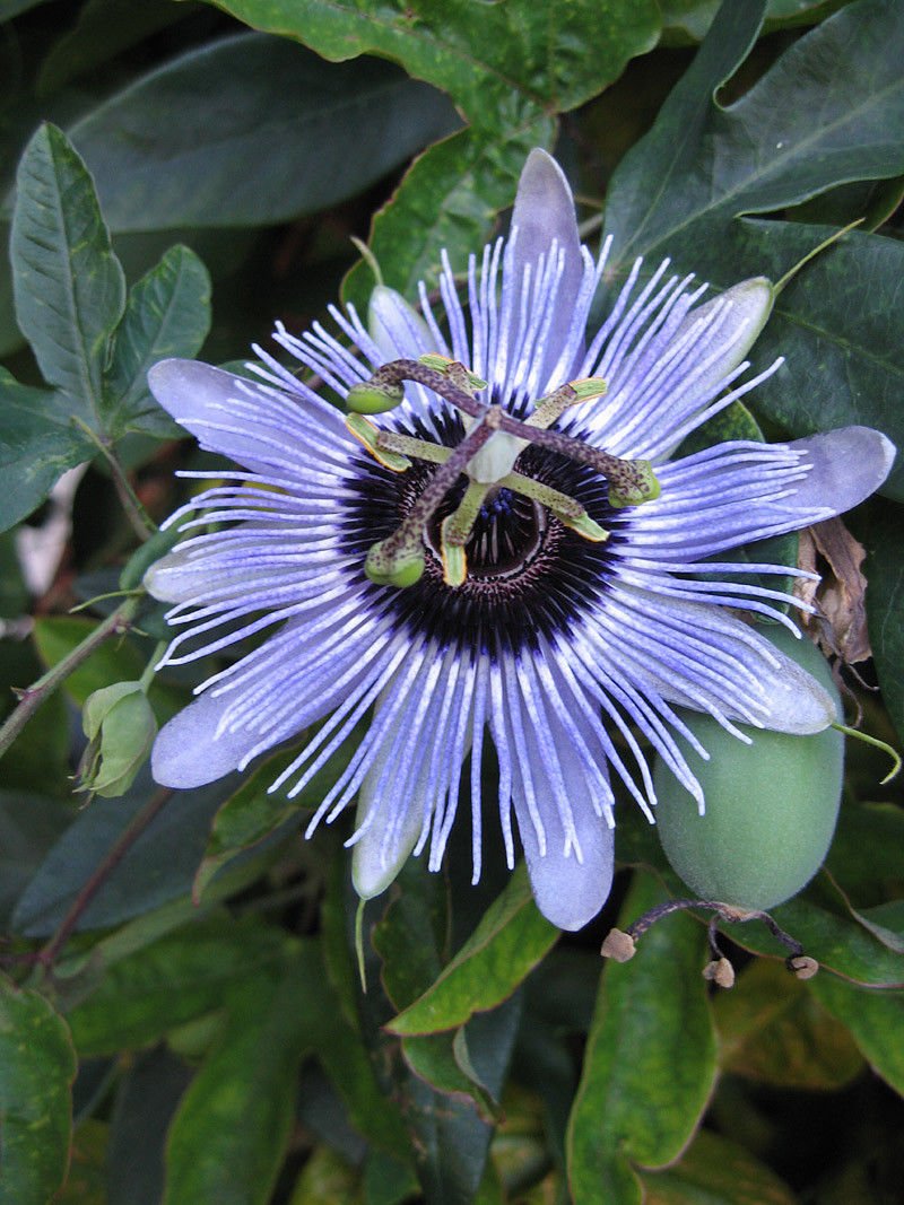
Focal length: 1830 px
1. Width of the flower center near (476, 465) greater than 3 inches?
Nope
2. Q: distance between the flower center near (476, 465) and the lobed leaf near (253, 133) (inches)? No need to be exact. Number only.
4
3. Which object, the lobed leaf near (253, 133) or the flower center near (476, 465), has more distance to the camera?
lobed leaf
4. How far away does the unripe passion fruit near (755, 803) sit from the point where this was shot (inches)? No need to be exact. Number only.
9
